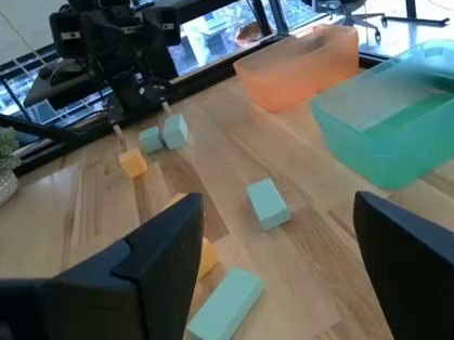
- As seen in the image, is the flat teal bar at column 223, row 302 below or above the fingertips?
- below
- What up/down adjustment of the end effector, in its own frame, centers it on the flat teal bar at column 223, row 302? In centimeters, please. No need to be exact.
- 15 cm down
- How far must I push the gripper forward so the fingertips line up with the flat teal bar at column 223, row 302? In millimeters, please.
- 117 mm
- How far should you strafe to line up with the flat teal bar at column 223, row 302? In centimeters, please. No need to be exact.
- 3 cm to the left
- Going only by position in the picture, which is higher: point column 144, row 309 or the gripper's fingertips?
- the gripper's fingertips
